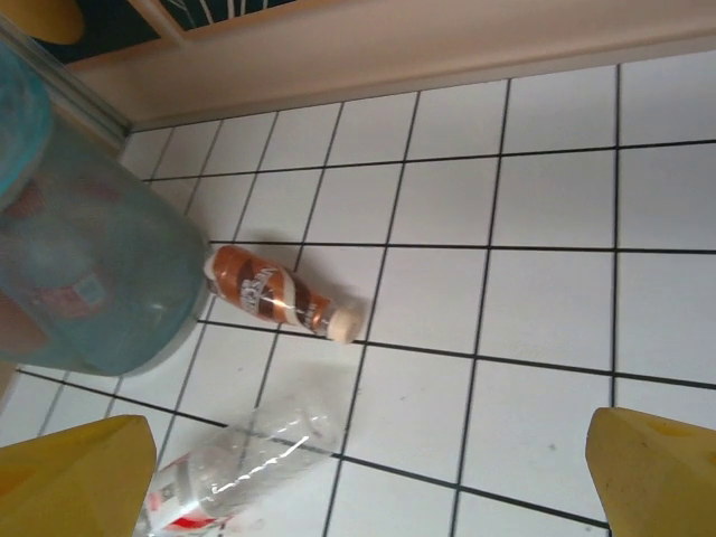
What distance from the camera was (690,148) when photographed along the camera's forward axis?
360mm

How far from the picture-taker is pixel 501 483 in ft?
1.045

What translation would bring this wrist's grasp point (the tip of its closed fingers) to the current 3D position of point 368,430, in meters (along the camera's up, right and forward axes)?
(-0.099, 0.007, 0.281)

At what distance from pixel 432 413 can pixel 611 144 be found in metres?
0.282

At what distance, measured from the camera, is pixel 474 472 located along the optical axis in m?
0.328

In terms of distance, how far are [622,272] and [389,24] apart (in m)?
0.349

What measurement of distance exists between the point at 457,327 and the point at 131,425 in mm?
321

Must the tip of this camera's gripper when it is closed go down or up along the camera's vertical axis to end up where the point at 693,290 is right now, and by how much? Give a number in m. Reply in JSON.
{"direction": "up", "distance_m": 0.022}

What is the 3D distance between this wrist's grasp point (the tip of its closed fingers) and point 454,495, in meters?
0.279

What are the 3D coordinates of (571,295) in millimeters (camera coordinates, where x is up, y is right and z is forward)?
(-18, 171, 352)

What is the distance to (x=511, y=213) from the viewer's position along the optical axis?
1.315ft

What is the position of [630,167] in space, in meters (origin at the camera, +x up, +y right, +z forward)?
(0.090, 0.233, 0.374)

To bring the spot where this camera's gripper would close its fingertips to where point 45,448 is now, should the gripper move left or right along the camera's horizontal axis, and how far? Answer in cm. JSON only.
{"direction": "left", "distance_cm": 5.6}

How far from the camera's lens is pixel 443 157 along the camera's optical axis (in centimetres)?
45.6

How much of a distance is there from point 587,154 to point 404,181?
17.3 centimetres

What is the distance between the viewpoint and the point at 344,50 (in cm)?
52.9

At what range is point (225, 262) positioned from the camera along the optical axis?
0.430 m

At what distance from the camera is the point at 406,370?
38.1 cm

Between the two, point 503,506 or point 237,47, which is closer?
point 503,506

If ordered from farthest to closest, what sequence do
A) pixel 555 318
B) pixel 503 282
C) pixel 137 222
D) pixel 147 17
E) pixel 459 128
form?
pixel 147 17
pixel 459 128
pixel 137 222
pixel 503 282
pixel 555 318

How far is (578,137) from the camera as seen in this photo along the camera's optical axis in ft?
1.327

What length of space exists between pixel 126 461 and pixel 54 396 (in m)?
0.584

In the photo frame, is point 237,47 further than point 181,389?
Yes

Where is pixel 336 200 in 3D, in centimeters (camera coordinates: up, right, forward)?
(8.0, -2.4, 49.1)

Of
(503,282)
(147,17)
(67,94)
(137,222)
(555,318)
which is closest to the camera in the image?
(555,318)

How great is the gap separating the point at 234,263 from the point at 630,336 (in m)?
0.341

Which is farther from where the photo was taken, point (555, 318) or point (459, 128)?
point (459, 128)
